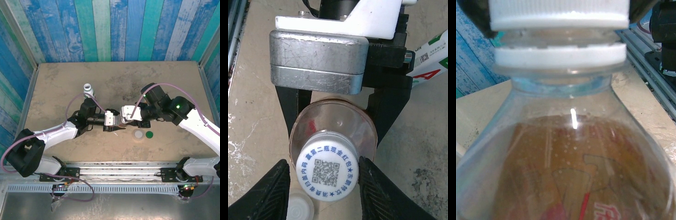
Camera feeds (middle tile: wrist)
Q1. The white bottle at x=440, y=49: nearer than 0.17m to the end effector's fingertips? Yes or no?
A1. No.

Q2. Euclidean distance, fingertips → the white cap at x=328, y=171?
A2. approx 11mm

